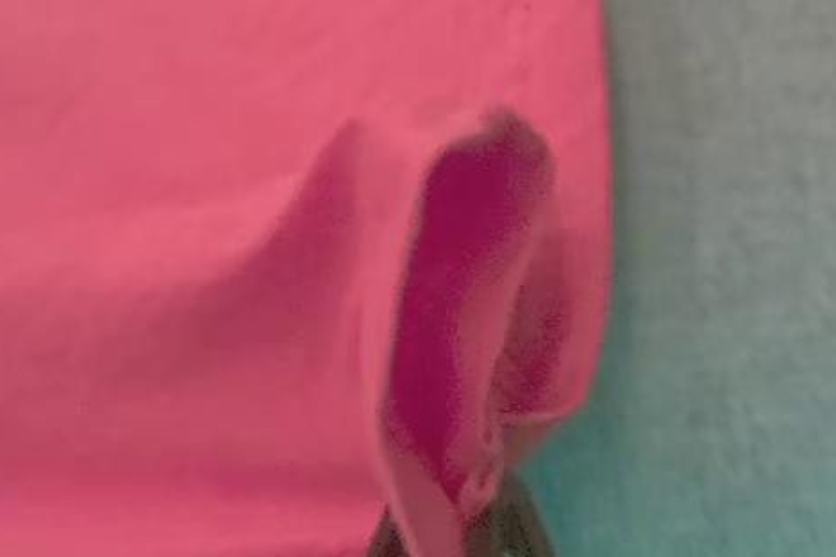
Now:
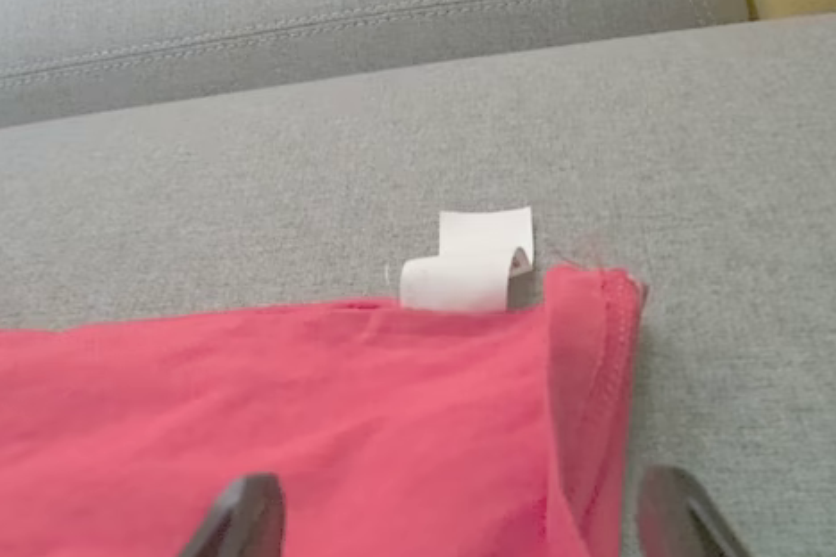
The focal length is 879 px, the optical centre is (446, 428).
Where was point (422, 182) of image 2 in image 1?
out of view
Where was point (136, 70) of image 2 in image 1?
out of view
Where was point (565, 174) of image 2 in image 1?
out of view
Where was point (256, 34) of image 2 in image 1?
out of view
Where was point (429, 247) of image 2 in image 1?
out of view
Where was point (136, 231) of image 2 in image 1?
out of view
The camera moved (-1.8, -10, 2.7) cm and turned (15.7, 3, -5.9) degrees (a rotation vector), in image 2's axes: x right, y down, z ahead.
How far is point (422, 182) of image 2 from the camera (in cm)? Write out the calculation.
In image 1: out of view, so can't triangulate
Depth: about 26.9 cm
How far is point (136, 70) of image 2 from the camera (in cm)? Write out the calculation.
In image 1: out of view, so can't triangulate
Depth: about 53.2 cm
